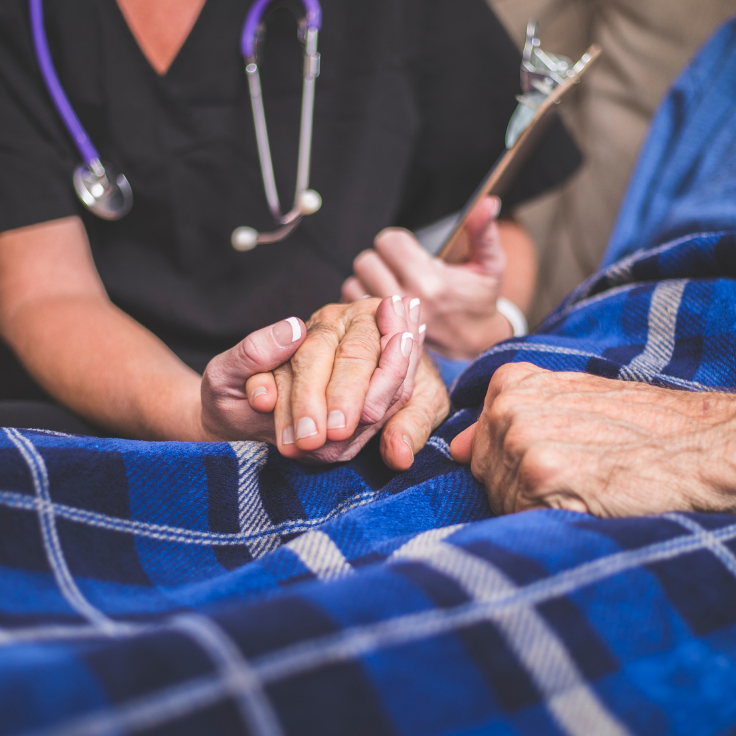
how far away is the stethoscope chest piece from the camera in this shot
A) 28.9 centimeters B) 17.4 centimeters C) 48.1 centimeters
C
